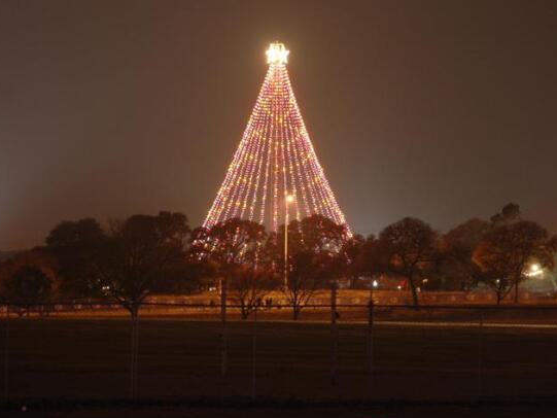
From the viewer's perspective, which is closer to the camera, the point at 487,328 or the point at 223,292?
the point at 223,292

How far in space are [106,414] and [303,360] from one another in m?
13.3

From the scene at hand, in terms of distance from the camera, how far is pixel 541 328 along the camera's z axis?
53.8 meters

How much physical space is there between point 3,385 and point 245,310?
42.1 metres

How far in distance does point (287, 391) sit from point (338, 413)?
11.8ft

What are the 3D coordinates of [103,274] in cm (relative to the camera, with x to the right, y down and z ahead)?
(-1309, 489, 7417)

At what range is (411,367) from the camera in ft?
101

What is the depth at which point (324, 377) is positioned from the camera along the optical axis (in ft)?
87.5

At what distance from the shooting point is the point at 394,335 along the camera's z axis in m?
47.8

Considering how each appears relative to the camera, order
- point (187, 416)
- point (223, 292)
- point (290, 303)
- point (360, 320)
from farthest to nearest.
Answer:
1. point (290, 303)
2. point (360, 320)
3. point (223, 292)
4. point (187, 416)

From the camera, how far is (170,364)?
3030 centimetres

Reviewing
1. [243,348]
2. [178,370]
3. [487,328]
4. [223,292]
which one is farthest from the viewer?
[487,328]

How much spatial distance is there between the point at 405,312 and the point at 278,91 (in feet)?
63.8

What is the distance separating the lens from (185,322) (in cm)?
5632

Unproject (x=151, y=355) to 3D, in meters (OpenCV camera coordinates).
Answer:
(-4.32, 5.01, 33.88)

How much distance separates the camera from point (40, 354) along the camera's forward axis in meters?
34.2

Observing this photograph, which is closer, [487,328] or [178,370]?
[178,370]

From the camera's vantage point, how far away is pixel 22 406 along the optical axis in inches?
790

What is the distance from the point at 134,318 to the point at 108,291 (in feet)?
164

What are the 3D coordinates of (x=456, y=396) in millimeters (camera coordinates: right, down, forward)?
(4069, 4293, 22792)

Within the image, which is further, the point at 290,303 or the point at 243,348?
the point at 290,303

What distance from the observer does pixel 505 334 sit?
48.3m

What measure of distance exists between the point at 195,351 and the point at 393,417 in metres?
17.1
